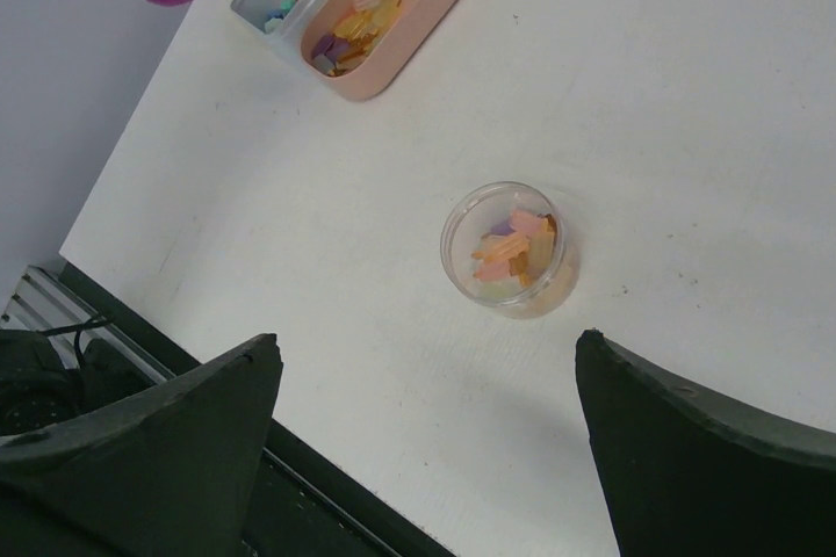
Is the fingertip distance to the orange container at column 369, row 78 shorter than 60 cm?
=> yes
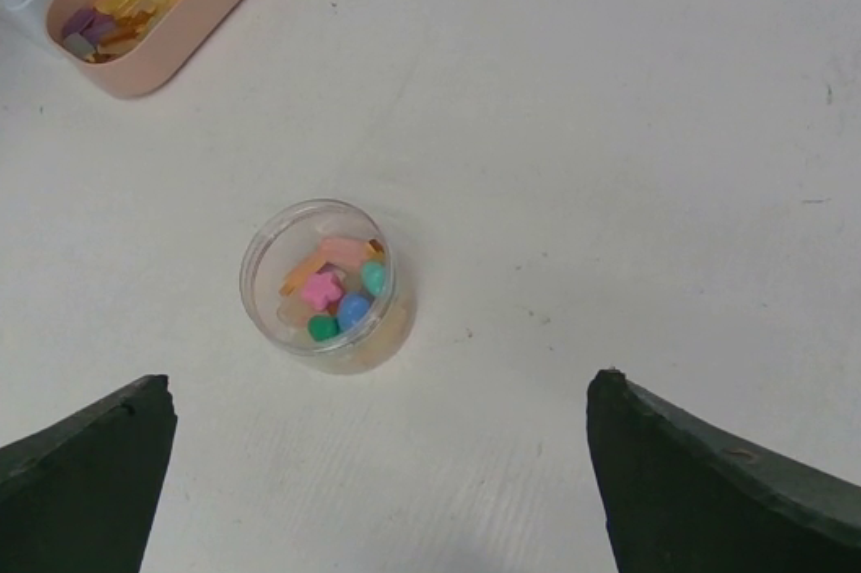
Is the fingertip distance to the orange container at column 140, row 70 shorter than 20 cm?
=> no
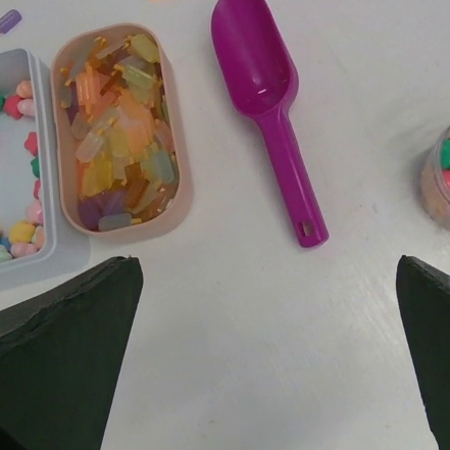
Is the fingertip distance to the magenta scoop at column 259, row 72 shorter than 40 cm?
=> yes
